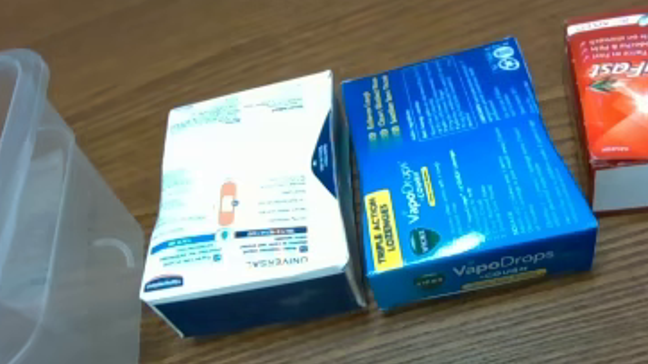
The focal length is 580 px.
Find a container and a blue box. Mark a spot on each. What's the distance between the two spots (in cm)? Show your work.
Container: pixel (13, 216), depth ≈ 17.1 cm
Blue box: pixel (478, 219), depth ≈ 20.7 cm
Offset in the image plane ≈ 14.6 cm
Depth offset = 20.7 - 17.1 = 3.6 cm
Straight-line distance = sqrt(offset in the image plane^2 + depth offset^2) = sqrt(14.6^2 + 3.6^2) = 15.0 cm
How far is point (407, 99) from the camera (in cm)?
25.2
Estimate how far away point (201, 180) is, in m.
0.241
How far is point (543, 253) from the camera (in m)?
0.205
